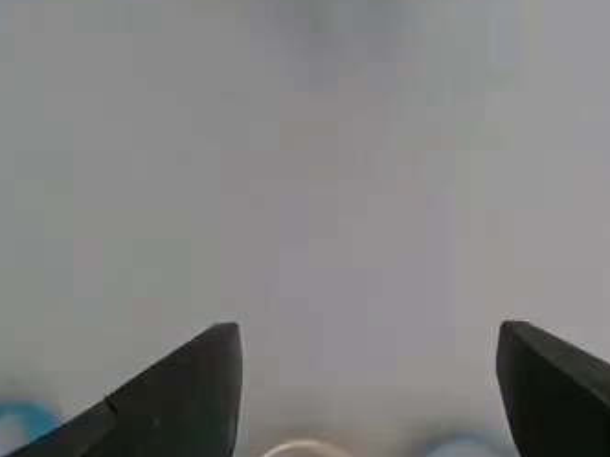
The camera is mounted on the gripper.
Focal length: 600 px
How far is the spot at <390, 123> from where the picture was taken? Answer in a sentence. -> Along the camera's viewing axis, the spot at <390, 123> is 310 millimetres out.
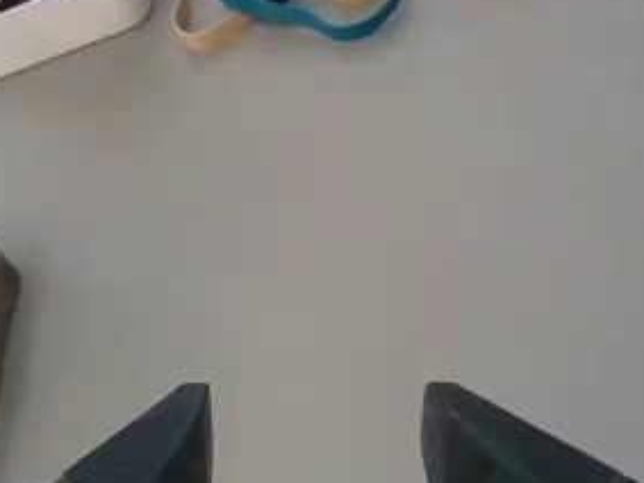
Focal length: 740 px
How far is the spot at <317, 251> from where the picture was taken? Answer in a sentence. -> Along the camera's viewing axis, the spot at <317, 251> is 425 millimetres out.
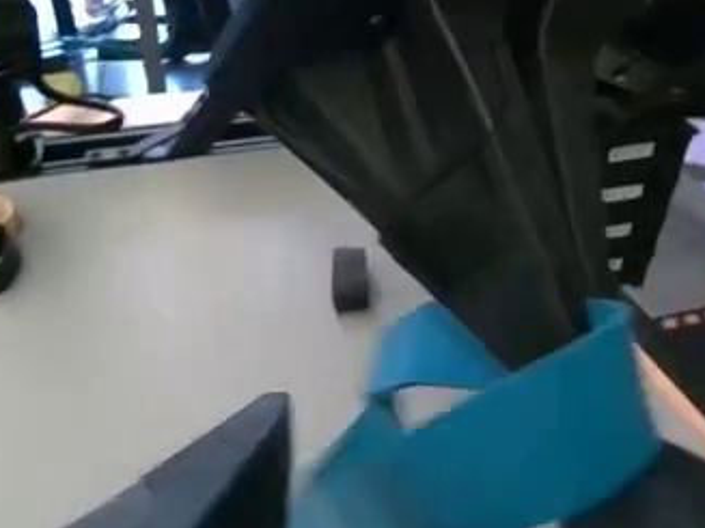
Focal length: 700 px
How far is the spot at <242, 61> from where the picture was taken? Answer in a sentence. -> Along the camera's viewing axis, the spot at <242, 61> is 121 millimetres out.
